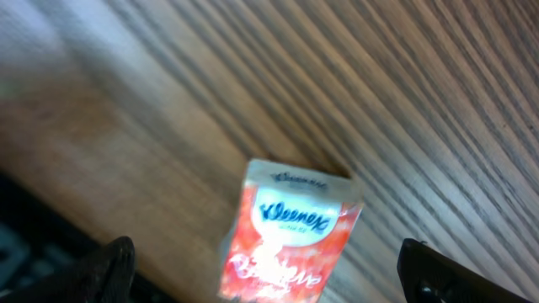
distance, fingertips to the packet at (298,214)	1.0 in
